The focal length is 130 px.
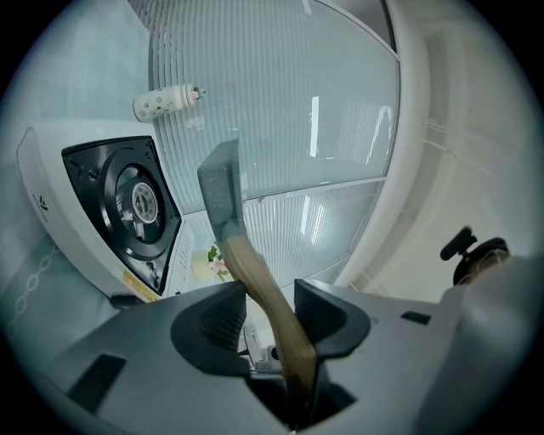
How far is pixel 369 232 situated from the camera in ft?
4.527

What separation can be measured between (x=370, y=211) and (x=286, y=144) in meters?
1.198

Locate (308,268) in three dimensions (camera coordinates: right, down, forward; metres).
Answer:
(0.378, 0.542, 1.269)

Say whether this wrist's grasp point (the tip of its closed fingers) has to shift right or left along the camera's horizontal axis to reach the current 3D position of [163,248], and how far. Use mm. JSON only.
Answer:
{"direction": "left", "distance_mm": 209}

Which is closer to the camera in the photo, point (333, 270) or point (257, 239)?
point (257, 239)

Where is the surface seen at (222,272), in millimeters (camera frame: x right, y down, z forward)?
(-212, 235, 503)

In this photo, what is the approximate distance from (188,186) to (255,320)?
2.257 meters

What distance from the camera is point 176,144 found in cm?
38.2

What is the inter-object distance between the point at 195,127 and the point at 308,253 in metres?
1.147

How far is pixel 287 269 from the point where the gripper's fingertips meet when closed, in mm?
1094

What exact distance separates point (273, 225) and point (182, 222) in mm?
519

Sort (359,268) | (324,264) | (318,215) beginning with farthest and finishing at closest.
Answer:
(359,268) → (324,264) → (318,215)

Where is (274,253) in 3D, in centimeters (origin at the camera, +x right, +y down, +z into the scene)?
(2.1, 26.3, 91.0)

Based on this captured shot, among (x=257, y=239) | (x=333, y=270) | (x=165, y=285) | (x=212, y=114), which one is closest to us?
(x=165, y=285)

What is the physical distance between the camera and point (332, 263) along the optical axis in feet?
4.856

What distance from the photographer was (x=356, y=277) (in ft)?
8.623

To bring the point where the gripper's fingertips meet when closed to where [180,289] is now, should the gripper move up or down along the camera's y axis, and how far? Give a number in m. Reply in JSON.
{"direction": "down", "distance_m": 0.087}

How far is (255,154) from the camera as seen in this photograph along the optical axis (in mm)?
512

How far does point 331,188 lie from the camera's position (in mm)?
759

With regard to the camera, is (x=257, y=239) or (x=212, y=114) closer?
(x=212, y=114)

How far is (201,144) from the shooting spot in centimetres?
41.9

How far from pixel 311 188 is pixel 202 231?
629 mm

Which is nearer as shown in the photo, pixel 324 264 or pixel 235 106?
pixel 235 106

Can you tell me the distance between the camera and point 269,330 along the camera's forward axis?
2.288m

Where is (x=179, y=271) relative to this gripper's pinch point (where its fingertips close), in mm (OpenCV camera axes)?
(-197, 58, 108)

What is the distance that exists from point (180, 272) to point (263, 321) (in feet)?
8.038

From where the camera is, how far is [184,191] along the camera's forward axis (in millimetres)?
481
